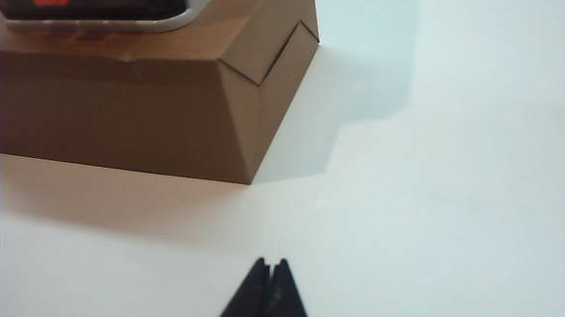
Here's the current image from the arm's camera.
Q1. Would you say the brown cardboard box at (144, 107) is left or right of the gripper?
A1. left

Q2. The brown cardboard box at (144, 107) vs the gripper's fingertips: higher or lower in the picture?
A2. higher

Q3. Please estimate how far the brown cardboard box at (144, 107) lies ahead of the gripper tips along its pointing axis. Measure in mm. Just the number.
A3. 157

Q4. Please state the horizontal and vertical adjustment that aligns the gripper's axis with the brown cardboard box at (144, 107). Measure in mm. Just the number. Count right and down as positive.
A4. [-94, 56]

